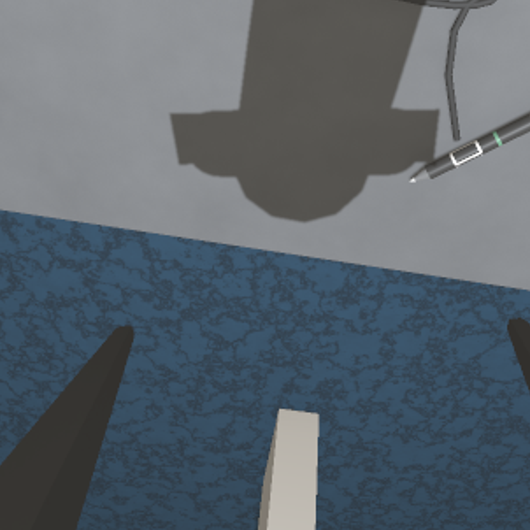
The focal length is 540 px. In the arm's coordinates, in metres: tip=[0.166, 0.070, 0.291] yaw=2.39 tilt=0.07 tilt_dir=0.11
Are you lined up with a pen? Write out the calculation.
Pen: pixel (508, 134)
Where the gripper would land: (328, 50)
Error right in the image ≈ 0.119 m
Error up in the image ≈ -0.056 m
Image right, in the arm's axes = (cos(yaw), sin(yaw)) = (cos(2.39), sin(2.39)) = (-0.731, 0.683)
Image up, in the arm's axes = (-sin(yaw), cos(yaw)) = (-0.683, -0.731)
Move = error right * image right + error up * image up = 0.119 * (-0.731, 0.683) + (-0.056) * (-0.683, -0.731) = (-0.049, 0.122) m
Goal = tip + move = (0.166, 0.070) + (-0.049, 0.122) = (0.117, 0.192) m
Length of the move = sqrt((-0.049)^2 + 0.122^2) = 0.131 m
Lined up (within 0.02 m)? 0.131 >= 0.02, so no
